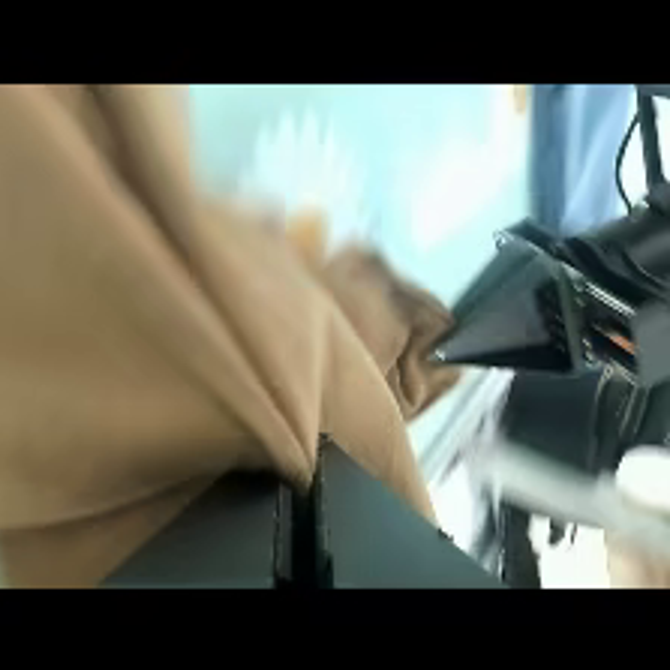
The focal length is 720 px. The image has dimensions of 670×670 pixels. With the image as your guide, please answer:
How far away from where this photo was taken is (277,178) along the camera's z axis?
359mm

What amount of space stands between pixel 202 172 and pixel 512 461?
399 millimetres

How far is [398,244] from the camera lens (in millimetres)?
470

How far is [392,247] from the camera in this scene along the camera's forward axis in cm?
46.3

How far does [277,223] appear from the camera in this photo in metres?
0.360

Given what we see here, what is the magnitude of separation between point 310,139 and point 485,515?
0.376m

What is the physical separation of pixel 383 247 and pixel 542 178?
0.266 meters

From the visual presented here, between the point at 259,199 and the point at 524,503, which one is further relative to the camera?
the point at 524,503

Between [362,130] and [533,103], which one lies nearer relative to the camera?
[362,130]

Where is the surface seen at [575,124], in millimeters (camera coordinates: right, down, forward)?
(216, -189, 660)

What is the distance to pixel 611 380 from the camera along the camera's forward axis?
599mm

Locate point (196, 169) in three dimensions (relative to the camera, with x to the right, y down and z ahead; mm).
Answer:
(-60, -71, 311)

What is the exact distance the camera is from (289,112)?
360mm

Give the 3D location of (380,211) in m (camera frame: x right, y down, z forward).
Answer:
(0.028, -0.076, 0.446)

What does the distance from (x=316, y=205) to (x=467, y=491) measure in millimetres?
299

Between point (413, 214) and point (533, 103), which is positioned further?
point (533, 103)

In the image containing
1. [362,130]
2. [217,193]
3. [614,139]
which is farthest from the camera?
[614,139]

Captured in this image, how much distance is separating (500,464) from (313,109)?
346 mm

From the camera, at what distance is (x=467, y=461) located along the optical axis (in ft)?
1.811

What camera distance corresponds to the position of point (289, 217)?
1.209 ft

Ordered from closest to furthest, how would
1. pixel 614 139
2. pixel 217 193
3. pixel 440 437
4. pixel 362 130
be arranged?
1. pixel 217 193
2. pixel 362 130
3. pixel 440 437
4. pixel 614 139

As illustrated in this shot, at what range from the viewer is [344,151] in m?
0.406

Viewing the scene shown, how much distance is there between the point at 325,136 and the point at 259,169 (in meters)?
0.060
